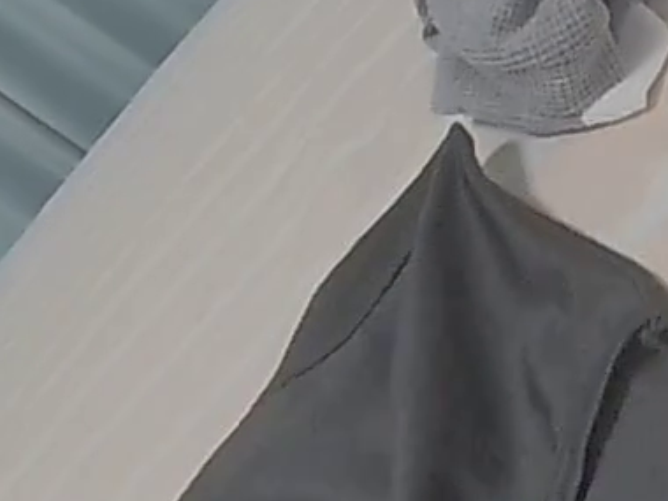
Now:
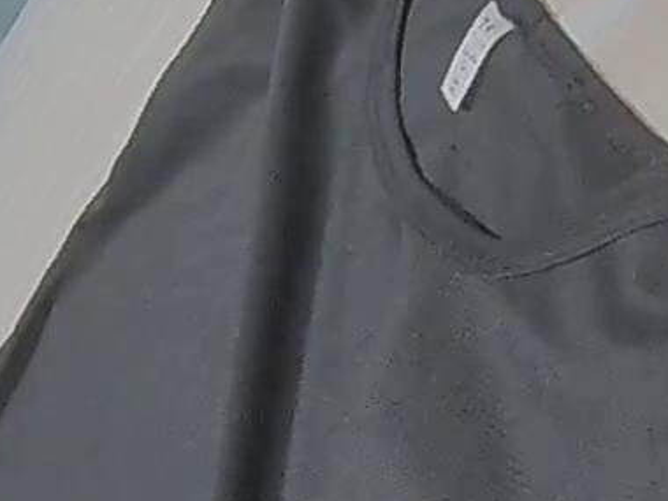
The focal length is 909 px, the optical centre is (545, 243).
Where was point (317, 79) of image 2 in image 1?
out of view
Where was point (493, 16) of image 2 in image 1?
out of view
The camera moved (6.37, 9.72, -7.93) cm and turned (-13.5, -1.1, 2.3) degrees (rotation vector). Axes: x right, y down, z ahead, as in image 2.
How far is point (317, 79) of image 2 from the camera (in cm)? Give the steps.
Same point in image 1: out of view, so can't triangulate
Estimated depth ≈ 32.2 cm
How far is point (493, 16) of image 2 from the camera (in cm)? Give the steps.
Same point in image 1: out of view, so can't triangulate
Estimated depth ≈ 26.8 cm
